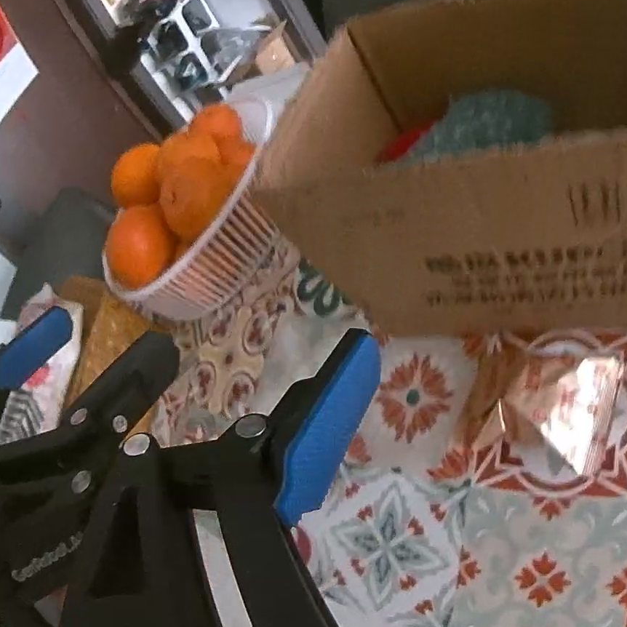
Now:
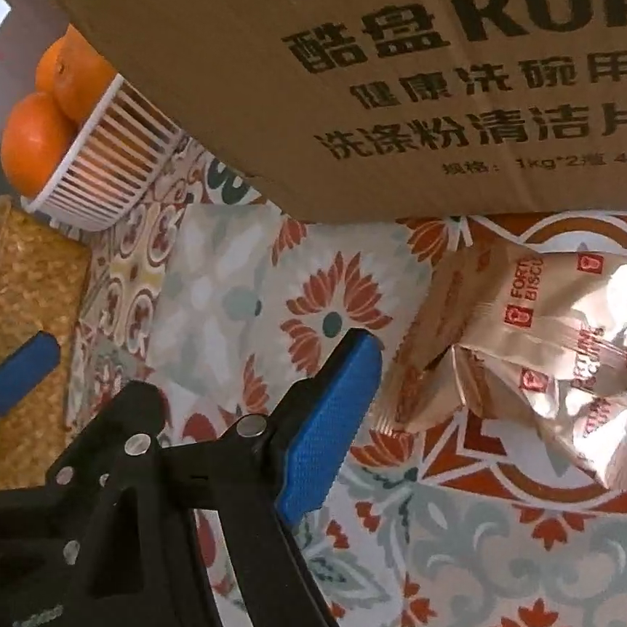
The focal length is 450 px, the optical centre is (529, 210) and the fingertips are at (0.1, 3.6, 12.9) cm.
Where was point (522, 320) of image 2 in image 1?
[533, 389]
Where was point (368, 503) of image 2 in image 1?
[438, 503]
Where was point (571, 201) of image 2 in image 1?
[558, 323]
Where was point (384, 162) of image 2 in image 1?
[456, 307]
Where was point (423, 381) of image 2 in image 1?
[479, 424]
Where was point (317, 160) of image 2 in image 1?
[417, 304]
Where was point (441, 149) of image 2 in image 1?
[490, 303]
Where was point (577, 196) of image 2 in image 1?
[561, 320]
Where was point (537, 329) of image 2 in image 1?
[541, 393]
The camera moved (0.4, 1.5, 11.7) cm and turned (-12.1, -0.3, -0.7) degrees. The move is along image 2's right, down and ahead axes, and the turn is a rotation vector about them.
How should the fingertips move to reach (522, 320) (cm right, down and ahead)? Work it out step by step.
In image 1: (533, 389)
Lens distortion: too large to triangulate
Estimated depth ≈ 11.1 cm
Right of the camera = (x − centre x) × depth / focal length = (522 − 529) × 11.1 / 450 = -0.2 cm
Down from the camera = (y − centre y) × depth / focal length = (320 − 210) × 11.1 / 450 = 2.7 cm
From the fingertips = (right, down, depth) − fingertips = (-0.2, 2.7, 11.1) − (0.1, 3.6, 12.9) = (-0.3, -0.9, -1.8) cm
Between the fingers? maybe
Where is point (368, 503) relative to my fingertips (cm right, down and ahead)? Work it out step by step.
In image 1: (438, 503)
Lens distortion: too large to triangulate
Estimated depth ≈ 12.6 cm
Right of the camera ≈ -5.7 cm
Down from the camera ≈ 10.3 cm
From the fingertips = (right, down, depth) − fingertips = (-5.7, 10.3, 12.6) − (0.1, 3.6, 12.9) = (-5.8, 6.7, -0.3) cm
Between the fingers? no
